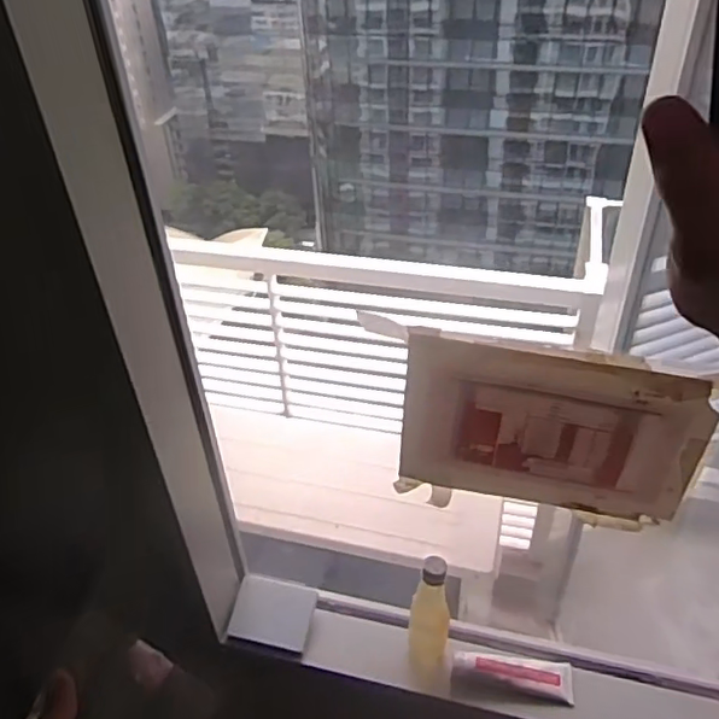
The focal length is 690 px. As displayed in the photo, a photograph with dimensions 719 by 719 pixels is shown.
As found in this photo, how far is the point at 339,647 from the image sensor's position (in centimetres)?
101.9

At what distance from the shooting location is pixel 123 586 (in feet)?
2.758

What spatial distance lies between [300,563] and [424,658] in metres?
0.227

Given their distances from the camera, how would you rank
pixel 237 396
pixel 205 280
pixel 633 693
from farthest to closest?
pixel 237 396 → pixel 205 280 → pixel 633 693

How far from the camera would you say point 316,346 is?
2.078 metres

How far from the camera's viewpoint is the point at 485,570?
4.213 feet

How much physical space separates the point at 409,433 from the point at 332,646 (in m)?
0.438

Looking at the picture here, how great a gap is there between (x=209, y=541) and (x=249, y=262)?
1.100m

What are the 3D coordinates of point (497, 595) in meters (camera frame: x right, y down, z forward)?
(0.414, 0.707, 2.056)

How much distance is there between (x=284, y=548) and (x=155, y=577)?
26.0cm

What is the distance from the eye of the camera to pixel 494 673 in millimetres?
948

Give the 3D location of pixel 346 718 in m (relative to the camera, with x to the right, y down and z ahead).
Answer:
(-0.017, 0.488, 0.933)

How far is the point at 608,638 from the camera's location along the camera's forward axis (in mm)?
1922

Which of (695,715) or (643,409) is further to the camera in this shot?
(695,715)

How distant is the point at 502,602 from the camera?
2054 mm

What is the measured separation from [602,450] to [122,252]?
0.514m

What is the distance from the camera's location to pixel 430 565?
0.869 meters

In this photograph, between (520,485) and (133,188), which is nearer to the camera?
(133,188)

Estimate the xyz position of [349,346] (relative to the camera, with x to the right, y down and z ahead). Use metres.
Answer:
(-0.031, -0.039, 2.083)

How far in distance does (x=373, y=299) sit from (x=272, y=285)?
0.953 ft

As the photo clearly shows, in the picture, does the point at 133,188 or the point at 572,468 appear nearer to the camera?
the point at 133,188

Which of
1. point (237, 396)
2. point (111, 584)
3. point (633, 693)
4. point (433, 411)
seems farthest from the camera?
point (237, 396)

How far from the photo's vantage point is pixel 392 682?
0.967 metres
